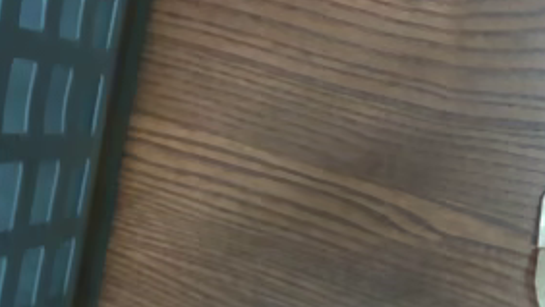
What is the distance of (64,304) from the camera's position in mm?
301

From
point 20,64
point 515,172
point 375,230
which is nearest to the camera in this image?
point 20,64

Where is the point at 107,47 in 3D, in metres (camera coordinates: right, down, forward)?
(-0.068, -0.044, 0.290)

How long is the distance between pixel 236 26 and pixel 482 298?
0.573 ft

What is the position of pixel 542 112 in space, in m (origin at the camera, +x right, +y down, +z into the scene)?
(0.119, -0.019, 0.265)

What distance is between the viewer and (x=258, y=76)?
1.032 feet

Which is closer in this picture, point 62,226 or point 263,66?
point 62,226

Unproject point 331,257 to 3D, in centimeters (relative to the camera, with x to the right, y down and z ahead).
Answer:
(2.9, 5.0, 30.0)

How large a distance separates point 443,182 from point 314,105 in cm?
7.2

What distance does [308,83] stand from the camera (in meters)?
0.305

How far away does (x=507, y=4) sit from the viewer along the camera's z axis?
0.890 ft

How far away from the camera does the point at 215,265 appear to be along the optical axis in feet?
1.059

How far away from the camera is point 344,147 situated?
298 millimetres

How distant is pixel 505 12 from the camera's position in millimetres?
271

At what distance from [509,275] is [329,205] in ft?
0.297

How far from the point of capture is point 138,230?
13.33 inches

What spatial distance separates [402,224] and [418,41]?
0.084 m

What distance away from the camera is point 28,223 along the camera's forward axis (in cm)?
26.2

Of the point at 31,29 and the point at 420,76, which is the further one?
the point at 420,76

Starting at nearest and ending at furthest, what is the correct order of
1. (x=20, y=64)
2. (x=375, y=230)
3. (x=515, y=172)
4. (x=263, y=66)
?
(x=20, y=64)
(x=515, y=172)
(x=375, y=230)
(x=263, y=66)

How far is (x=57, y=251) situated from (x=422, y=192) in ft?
0.531

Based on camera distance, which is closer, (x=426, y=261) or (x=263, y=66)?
(x=426, y=261)

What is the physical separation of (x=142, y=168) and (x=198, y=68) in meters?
0.059
